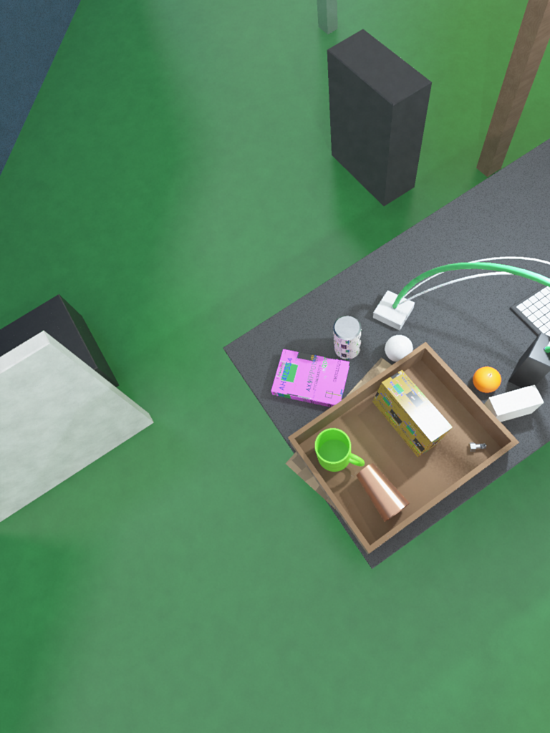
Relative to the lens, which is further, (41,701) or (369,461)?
(41,701)

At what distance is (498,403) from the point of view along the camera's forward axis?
1.079 meters

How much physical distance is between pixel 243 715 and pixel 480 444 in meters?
1.384

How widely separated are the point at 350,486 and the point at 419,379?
12.43 inches

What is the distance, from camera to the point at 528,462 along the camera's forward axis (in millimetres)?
1952

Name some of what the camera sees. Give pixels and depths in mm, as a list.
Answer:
- mug [335,450]: 1162 mm
- can [346,336]: 1146 mm

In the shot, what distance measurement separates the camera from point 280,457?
82.75 inches

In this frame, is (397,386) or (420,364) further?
(420,364)

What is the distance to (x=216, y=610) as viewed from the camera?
1.904 meters

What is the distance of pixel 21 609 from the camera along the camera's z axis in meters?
2.009

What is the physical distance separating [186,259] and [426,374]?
1714 millimetres

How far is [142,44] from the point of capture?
3341 mm

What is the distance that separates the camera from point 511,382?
1168mm

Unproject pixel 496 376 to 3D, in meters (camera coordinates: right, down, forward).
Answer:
(0.513, 0.024, 1.129)

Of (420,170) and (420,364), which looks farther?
(420,170)

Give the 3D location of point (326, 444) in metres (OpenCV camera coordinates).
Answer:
(0.125, 0.188, 1.170)

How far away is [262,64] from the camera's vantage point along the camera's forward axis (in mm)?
3088

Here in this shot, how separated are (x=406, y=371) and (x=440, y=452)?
0.211 metres
